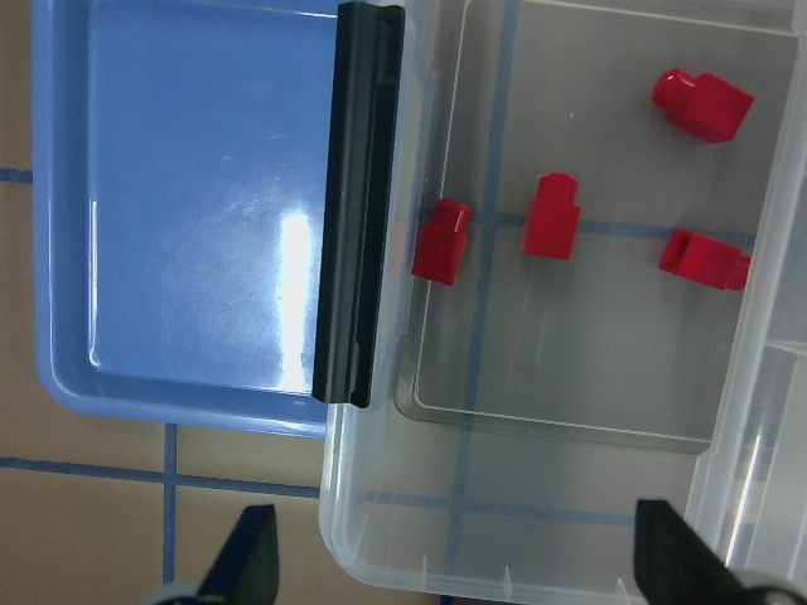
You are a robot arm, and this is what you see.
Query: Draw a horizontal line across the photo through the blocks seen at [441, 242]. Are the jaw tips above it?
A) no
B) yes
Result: A
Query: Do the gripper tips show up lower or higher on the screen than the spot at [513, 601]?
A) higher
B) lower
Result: A
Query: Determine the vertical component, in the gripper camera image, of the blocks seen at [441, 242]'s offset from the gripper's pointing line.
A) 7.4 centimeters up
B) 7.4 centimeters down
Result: A
